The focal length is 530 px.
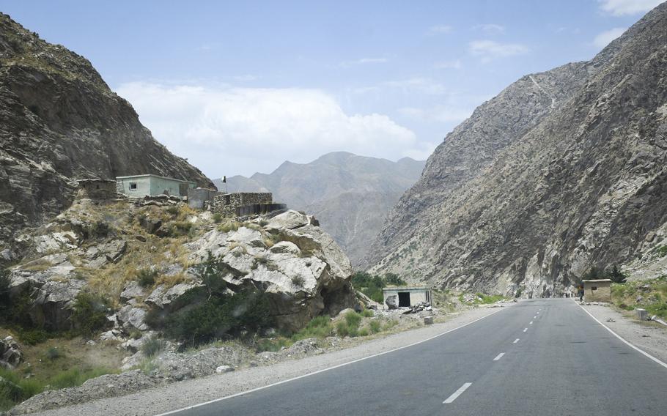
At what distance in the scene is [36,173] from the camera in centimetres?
3862

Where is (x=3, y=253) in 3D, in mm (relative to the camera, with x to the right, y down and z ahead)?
(-21211, 2896, 34094)

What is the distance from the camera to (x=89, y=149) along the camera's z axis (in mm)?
45531

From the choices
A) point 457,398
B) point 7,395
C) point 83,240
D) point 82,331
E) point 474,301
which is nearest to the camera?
point 457,398

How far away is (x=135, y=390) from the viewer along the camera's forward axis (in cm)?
1230

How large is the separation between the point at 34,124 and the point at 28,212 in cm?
809

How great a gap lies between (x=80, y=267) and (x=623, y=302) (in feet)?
137

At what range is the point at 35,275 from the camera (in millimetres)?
31922

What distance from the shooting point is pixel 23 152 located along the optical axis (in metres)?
39.2

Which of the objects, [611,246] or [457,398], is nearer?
[457,398]

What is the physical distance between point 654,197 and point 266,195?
57.1 m

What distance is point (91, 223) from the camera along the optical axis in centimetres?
3772

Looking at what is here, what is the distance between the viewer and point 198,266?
31.1 meters

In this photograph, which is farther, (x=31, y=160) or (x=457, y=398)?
(x=31, y=160)

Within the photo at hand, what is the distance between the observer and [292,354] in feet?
62.2

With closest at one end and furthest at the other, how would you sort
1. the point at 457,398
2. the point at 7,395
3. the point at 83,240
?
1. the point at 457,398
2. the point at 7,395
3. the point at 83,240

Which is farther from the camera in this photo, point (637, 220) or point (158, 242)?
point (637, 220)

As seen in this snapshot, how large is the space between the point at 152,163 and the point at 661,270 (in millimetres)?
53541

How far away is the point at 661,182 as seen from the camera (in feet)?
238

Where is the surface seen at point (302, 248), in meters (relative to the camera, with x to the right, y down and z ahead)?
(-2.00, 2.61, 34.00)

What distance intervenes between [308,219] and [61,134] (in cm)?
2219

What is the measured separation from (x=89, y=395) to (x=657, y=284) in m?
48.9

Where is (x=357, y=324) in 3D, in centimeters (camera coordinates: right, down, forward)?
(130, 635, 2902)
